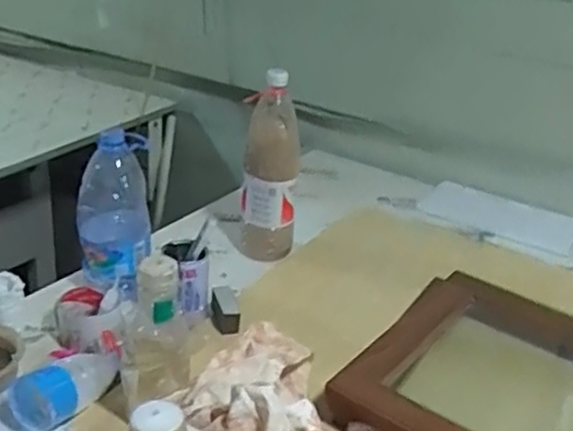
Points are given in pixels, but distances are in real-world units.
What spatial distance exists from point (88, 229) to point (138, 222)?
7.6cm

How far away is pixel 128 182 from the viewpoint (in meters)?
1.01

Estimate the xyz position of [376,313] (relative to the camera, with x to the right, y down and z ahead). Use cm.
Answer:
(13.3, 14.5, 104.8)

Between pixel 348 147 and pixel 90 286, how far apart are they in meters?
0.95

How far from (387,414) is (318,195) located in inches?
29.42

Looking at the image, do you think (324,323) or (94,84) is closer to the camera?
(324,323)

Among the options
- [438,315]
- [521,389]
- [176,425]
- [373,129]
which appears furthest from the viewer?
[373,129]

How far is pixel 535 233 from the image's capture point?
1.34 m

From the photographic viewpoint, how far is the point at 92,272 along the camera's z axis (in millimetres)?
1012

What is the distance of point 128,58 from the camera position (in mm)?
2015

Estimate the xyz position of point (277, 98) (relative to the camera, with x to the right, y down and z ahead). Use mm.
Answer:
(-14, -176, 1064)

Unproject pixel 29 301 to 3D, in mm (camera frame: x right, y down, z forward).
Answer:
(-379, 126, 1025)

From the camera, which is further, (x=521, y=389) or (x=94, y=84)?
(x=94, y=84)

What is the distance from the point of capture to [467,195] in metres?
1.40

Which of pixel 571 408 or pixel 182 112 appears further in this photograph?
pixel 182 112

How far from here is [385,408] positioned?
79.7 centimetres

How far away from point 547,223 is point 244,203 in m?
0.58

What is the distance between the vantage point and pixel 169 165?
80.87 inches

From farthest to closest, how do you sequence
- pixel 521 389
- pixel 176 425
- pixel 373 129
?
pixel 373 129, pixel 521 389, pixel 176 425

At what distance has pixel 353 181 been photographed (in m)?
1.54

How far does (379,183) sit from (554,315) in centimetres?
57.4

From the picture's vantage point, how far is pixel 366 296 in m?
1.07

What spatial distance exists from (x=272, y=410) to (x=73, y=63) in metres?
1.50
